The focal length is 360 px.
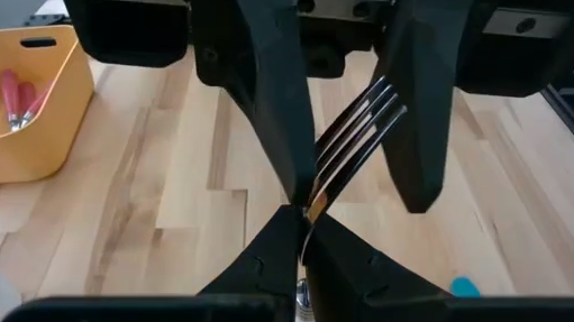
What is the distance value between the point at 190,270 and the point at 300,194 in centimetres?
26.2

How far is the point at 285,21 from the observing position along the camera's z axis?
9.6 centimetres

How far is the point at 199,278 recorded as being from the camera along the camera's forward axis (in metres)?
0.309

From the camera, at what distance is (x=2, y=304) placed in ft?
0.868

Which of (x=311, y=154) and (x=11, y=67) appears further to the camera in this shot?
(x=11, y=67)

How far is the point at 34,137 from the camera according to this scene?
0.335 meters

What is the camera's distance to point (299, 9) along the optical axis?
0.128 metres

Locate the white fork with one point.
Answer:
(355,136)

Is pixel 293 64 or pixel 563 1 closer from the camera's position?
pixel 293 64

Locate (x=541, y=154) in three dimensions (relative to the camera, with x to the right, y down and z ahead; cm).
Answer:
(27.4, -0.7, 40.4)

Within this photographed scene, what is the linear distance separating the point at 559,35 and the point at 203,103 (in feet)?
1.260

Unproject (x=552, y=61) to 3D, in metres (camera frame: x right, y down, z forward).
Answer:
(0.101, -0.038, 0.143)

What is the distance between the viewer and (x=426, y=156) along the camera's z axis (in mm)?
84

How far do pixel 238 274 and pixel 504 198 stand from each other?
1.230ft

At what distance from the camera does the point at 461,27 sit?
0.103m

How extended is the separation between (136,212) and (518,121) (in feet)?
1.441

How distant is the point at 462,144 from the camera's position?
0.413m
